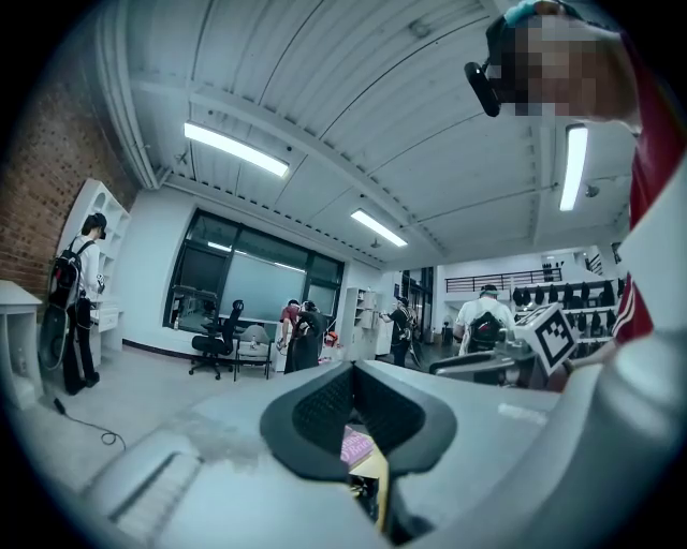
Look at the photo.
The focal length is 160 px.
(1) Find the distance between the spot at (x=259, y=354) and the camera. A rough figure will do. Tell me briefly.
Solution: Around 2.0 metres.
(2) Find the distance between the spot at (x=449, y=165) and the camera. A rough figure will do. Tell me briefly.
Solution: Around 1.4 metres.
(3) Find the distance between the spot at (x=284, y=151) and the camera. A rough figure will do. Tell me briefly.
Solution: Around 1.6 metres.
